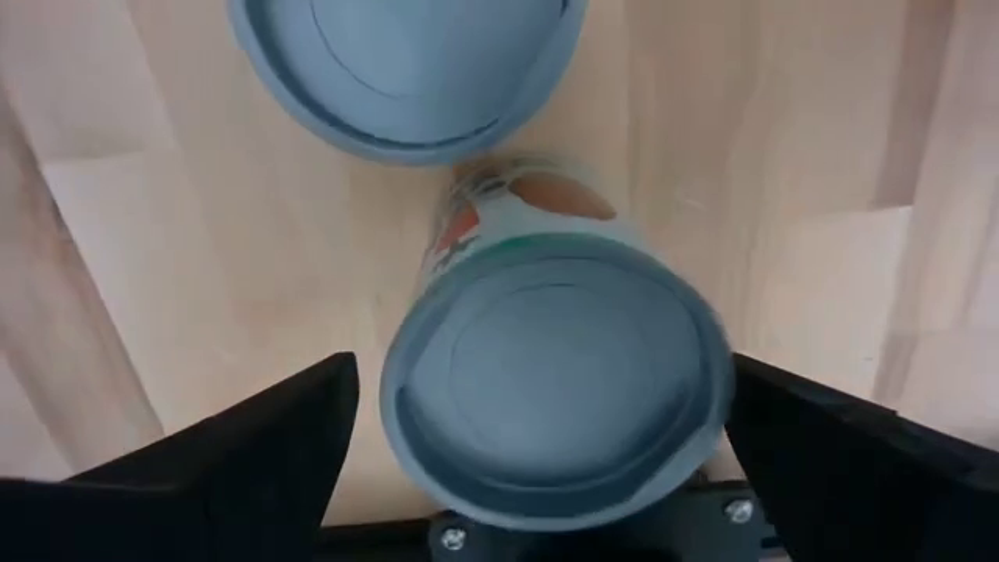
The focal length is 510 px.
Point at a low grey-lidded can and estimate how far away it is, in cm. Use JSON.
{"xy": [556, 377], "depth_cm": 9.2}
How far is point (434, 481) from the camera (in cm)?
9.3
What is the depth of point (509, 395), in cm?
9.3
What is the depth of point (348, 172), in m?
0.155
